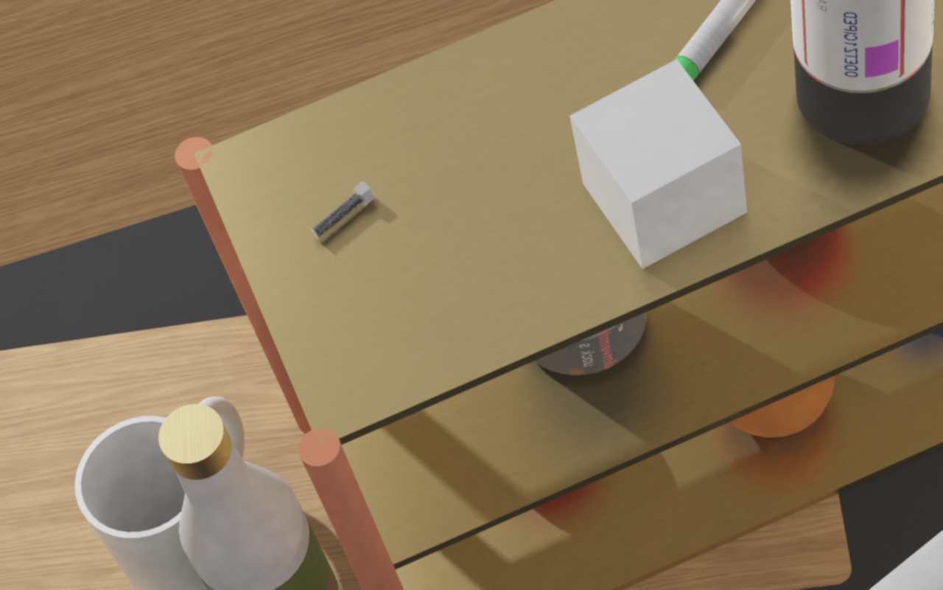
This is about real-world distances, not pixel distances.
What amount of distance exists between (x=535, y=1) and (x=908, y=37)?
5.324 ft

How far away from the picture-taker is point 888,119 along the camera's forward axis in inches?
39.87

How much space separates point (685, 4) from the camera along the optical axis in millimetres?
1083

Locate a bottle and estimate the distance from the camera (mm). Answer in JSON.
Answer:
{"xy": [239, 512], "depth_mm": 1088}

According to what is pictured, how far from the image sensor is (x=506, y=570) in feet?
4.060

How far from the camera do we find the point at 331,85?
8.385 ft

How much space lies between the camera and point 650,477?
4.110 feet

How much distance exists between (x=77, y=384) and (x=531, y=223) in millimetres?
412

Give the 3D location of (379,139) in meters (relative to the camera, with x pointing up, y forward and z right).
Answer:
(0.072, 1.069, -0.042)

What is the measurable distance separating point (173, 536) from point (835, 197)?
38.3cm

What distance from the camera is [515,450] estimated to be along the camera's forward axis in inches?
44.29

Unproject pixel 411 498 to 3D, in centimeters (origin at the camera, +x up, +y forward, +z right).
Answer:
(-9.8, 112.0, -2.9)

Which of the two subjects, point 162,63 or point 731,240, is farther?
point 162,63

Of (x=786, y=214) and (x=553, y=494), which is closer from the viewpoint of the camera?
(x=786, y=214)

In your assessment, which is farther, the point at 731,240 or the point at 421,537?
the point at 421,537

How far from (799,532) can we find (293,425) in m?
0.291

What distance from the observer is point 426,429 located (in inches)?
44.81

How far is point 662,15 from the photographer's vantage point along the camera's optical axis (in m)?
1.082
